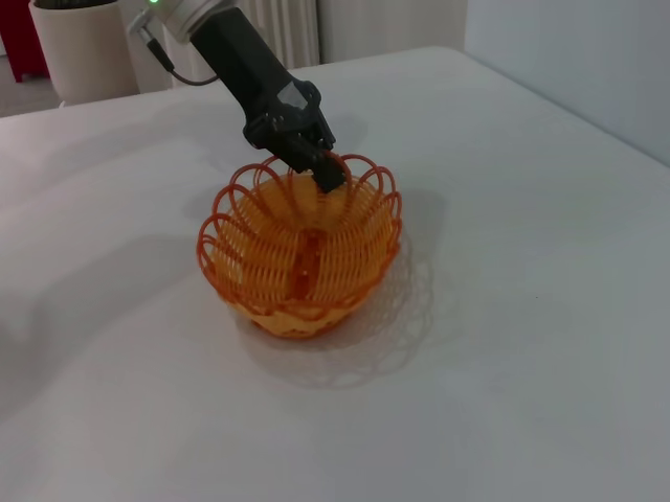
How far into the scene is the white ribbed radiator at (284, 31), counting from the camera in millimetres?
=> It's 1595 mm away.
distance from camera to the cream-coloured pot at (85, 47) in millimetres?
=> It's 1694 mm away.
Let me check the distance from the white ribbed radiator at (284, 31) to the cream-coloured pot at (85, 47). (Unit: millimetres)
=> About 544 mm, straight-line.
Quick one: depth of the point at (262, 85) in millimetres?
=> Depth: 399 mm.
